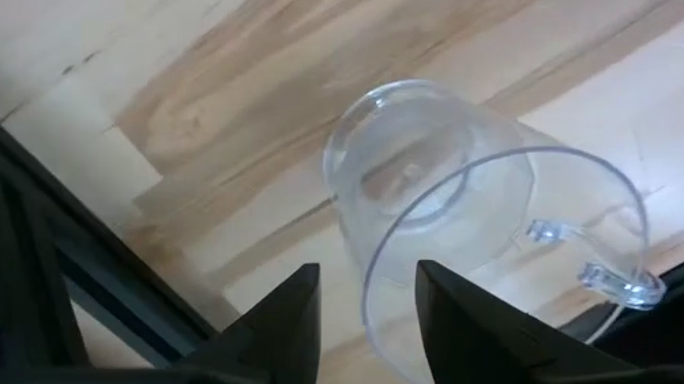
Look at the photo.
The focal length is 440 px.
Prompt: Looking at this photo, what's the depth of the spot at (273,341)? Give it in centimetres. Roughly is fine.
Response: 6 centimetres, roughly.

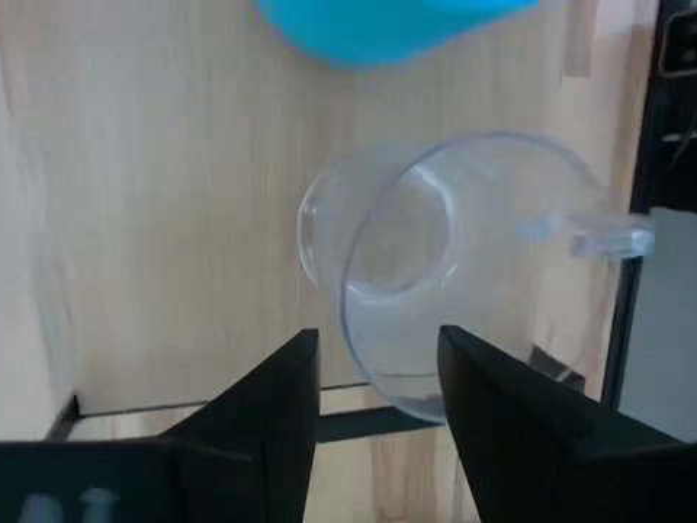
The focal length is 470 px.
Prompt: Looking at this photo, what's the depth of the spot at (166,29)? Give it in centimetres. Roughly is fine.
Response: 15 centimetres, roughly.

